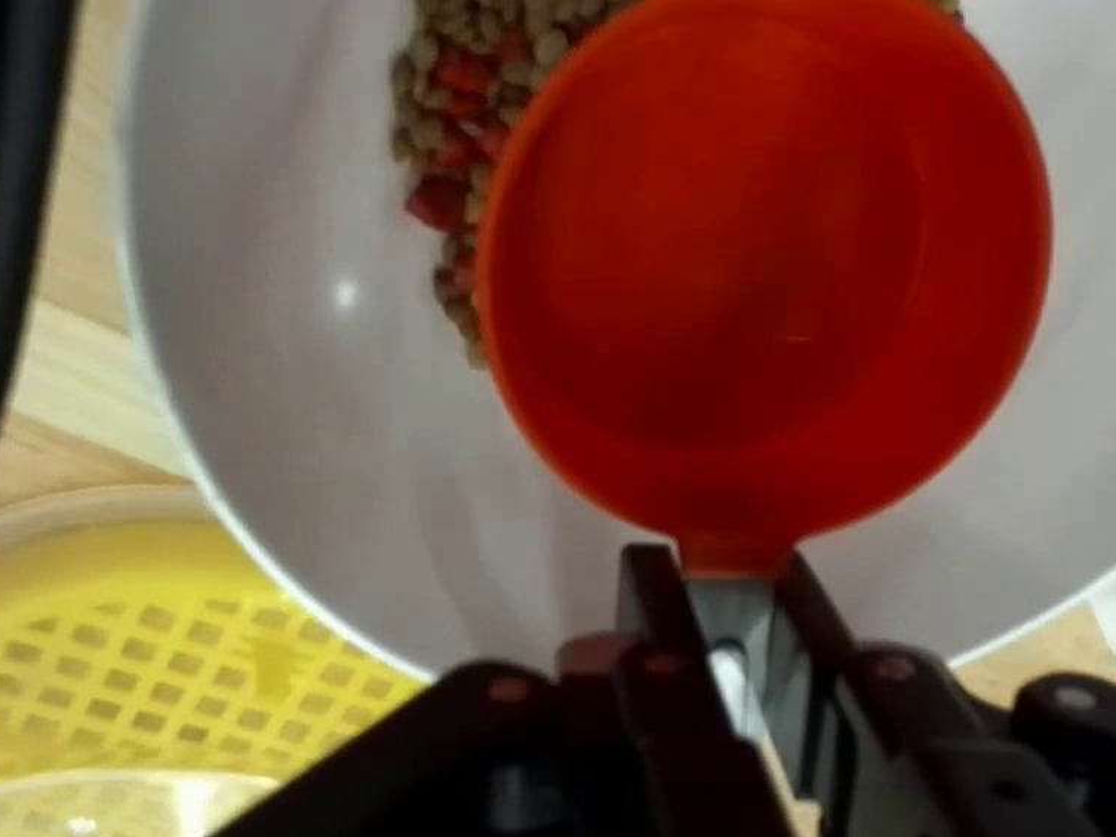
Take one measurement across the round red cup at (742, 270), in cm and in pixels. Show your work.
Physical size ≈ 8.2 cm
Edges: (528, 439), (999, 68)
Size in the image = √((999 − 528)² + (439 − 68)²) = 600 px
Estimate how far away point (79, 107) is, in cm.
18.6
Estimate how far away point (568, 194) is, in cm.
17.2
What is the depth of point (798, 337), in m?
0.186
